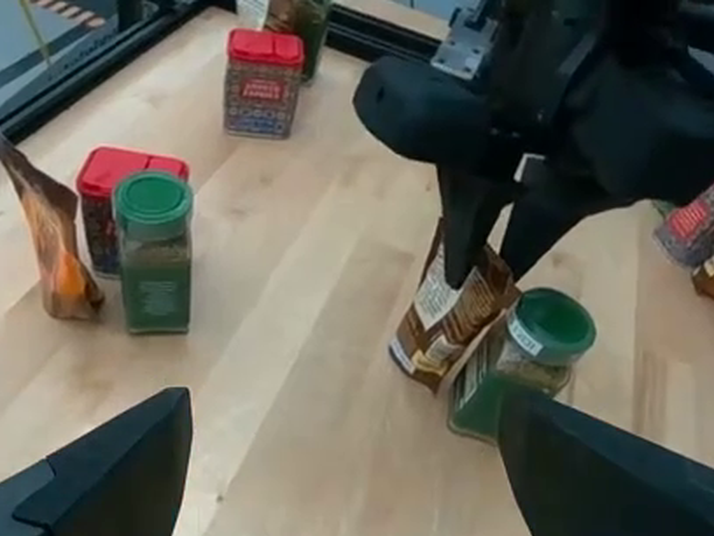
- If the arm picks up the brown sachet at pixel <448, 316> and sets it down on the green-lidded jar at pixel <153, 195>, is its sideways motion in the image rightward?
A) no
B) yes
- A) no
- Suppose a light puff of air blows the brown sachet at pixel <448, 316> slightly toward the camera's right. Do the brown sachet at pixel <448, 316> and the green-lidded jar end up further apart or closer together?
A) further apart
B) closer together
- A) further apart
